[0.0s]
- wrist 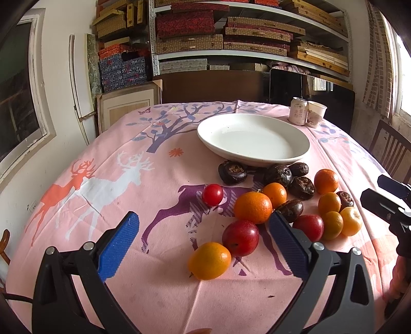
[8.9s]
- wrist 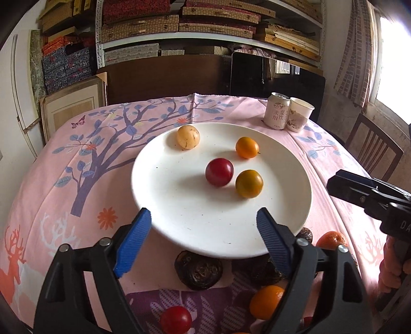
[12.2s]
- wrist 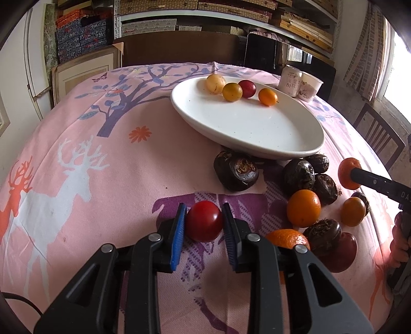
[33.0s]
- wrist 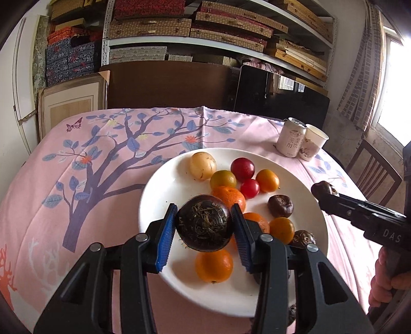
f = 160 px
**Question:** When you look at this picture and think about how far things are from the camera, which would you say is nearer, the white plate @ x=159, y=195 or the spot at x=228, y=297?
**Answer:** The spot at x=228, y=297.

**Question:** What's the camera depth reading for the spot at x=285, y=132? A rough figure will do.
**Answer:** 346 millimetres.

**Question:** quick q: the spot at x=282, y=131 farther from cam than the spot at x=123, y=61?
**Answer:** No.

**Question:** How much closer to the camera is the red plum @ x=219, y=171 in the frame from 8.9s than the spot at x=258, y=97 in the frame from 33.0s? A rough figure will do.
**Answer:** 771 millimetres.

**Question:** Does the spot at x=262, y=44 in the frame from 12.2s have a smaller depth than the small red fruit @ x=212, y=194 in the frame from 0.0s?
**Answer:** No.

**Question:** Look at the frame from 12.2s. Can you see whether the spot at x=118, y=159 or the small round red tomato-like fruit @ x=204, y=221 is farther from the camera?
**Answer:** The spot at x=118, y=159.

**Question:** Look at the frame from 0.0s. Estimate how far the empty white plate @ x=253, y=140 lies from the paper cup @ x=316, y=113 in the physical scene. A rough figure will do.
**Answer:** 293 millimetres.

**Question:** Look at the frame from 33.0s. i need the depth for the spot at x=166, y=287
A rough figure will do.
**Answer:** 126 millimetres.

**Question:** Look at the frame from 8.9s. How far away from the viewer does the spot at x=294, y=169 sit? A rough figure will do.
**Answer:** 229 millimetres.

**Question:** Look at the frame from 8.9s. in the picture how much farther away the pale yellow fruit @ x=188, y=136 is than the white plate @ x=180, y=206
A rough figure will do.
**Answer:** 67 millimetres.

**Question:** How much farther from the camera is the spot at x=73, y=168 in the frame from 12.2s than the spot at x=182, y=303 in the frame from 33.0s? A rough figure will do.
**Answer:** 33 millimetres.

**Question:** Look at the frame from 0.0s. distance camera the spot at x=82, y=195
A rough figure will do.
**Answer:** 219 millimetres.

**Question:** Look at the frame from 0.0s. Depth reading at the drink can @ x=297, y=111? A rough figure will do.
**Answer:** 436 millimetres.

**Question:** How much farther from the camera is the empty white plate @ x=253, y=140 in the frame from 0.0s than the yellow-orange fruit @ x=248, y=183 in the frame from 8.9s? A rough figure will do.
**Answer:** 163 millimetres.

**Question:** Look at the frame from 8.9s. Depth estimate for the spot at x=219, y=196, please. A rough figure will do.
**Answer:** 209 millimetres.

